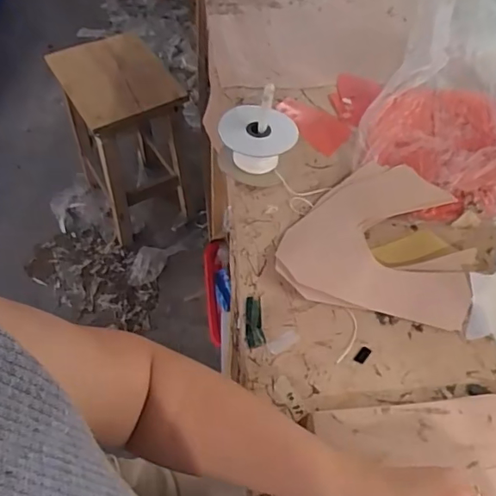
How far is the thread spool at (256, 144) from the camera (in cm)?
63.6
